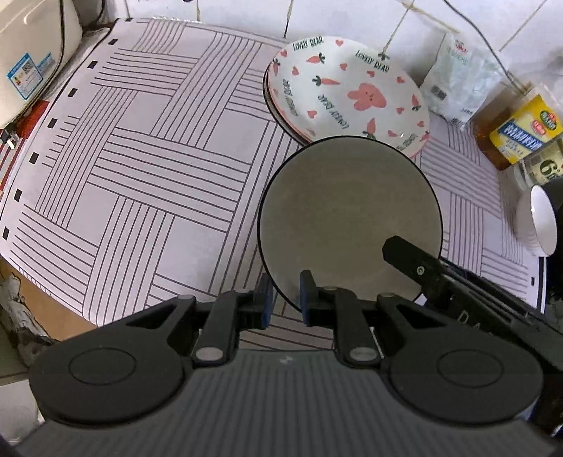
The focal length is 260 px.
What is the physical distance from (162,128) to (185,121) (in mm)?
28

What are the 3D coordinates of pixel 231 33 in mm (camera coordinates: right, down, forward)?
(-76, -290, 329)

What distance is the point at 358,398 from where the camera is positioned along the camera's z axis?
0.046m

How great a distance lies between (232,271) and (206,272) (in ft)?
0.077

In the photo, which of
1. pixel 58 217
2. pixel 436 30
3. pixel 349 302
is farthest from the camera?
pixel 436 30

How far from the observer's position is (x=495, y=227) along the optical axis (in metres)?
0.301

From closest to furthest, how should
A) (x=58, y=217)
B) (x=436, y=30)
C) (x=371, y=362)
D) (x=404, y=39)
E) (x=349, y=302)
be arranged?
(x=371, y=362), (x=349, y=302), (x=58, y=217), (x=436, y=30), (x=404, y=39)

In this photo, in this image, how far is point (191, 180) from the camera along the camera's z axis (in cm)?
25.6

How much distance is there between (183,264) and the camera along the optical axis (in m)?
0.231

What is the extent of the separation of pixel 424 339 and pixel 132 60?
443mm

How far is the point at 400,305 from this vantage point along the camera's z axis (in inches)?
3.17

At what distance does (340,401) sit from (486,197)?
0.410 meters

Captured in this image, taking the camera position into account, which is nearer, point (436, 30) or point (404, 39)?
point (436, 30)

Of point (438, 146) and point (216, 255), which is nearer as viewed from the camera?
point (216, 255)

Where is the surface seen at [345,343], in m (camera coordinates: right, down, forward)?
(0.017, 0.033, 0.064)

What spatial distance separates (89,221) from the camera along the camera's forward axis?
226 millimetres

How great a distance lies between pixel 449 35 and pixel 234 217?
0.362 meters

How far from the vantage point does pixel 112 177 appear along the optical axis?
0.799 feet

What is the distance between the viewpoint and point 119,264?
22.1 cm

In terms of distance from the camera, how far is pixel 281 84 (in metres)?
0.264

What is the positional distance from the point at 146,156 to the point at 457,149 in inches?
16.69

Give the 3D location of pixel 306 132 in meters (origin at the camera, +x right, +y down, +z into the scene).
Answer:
(0.025, -0.086, 0.246)

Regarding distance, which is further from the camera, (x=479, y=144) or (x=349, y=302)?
(x=479, y=144)
